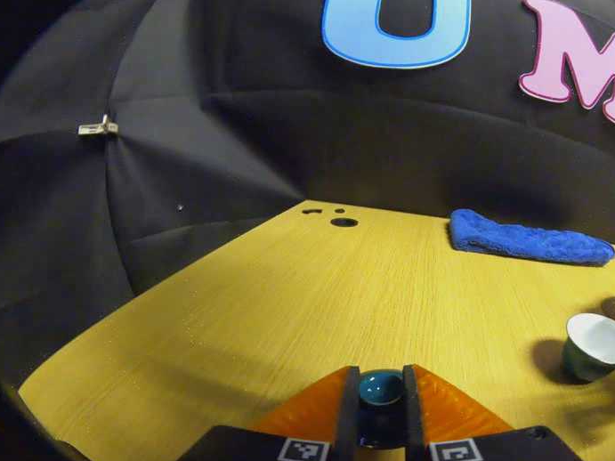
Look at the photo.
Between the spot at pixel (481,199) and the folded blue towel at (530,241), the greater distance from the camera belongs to the spot at pixel (481,199).
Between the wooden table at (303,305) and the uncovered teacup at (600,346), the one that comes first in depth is the uncovered teacup.
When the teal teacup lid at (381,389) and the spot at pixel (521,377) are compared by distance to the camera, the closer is the teal teacup lid at (381,389).
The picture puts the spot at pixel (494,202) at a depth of twenty inches.
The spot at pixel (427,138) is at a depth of twenty inches.
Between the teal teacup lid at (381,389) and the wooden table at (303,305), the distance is seven inches.
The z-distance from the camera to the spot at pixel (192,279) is thirteen inches.
